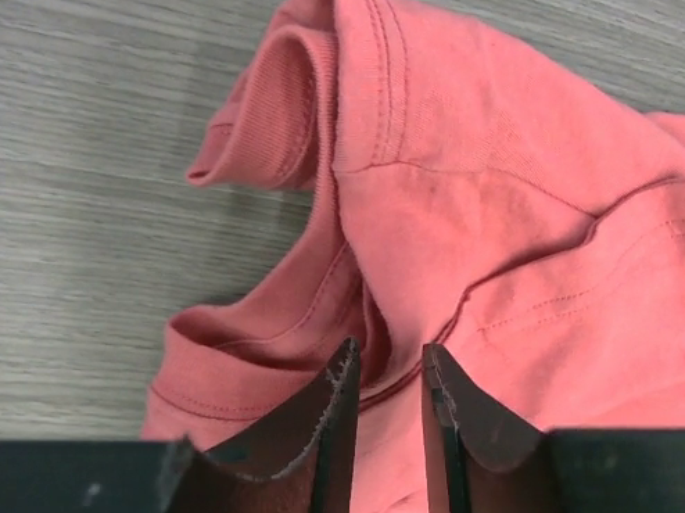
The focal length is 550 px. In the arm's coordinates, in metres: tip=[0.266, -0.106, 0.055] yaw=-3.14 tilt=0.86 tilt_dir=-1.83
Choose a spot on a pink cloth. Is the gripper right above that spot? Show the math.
Pink cloth: at (613, 262)
Spot straight below the gripper: (383, 347)
Gap right in the image ≈ 0.082 m
Gap up in the image ≈ 0.025 m
Image right, in the arm's axes = (cos(yaw), sin(yaw)) = (cos(-3.14), sin(-3.14)) = (-1.000, -0.002)
Image up, in the arm's axes = (-sin(yaw), cos(yaw)) = (0.002, -1.000)
Move = gap right · image right + gap up · image up = 0.082 · (-1.000, -0.002) + 0.025 · (0.002, -1.000) = (-0.082, -0.025) m
Target = tip + move = (0.266, -0.106) + (-0.082, -0.025) = (0.184, -0.131) m
Distance to move = √((-0.082)² + (-0.025)²) = 0.086 m
Lined up (within 0.02 m)? 0.086 ≥ 0.02, so no
